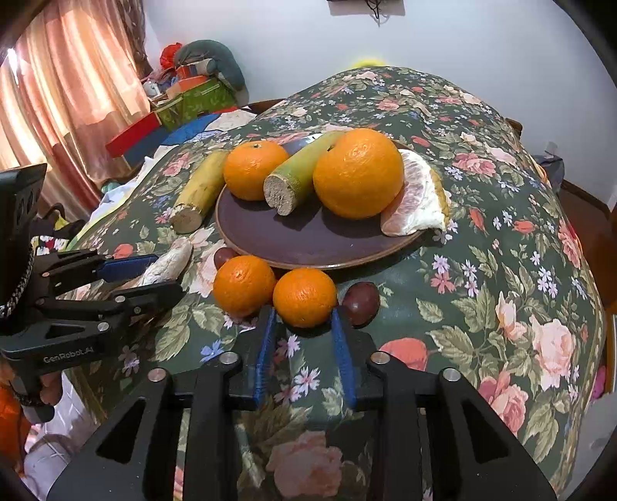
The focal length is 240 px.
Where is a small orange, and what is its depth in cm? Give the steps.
Pixel: (305, 293)
Opposite edges: (273, 297), (336, 297)
Apparent span = 336 - 273 = 63 px
Physical span ≈ 3.2 cm
Distance = focal length · physical span / apparent span = 240 · 3.2 / 63 = 12.2 cm
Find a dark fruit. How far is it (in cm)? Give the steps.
Pixel: (361, 300)
Opposite edges: (353, 284), (371, 319)
Apparent span = √((371 - 353)² + (319 - 284)²) = 39 px
Physical span ≈ 2.1 cm
Distance = focal length · physical span / apparent span = 240 · 2.1 / 39 = 12.9 cm
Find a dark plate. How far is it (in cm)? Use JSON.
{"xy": [311, 237], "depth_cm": 17.6}
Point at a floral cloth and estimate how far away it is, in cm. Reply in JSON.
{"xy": [496, 296], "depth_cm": 12.3}
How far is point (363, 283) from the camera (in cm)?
12.7
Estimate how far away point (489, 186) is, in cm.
18.4
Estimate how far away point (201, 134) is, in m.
0.867
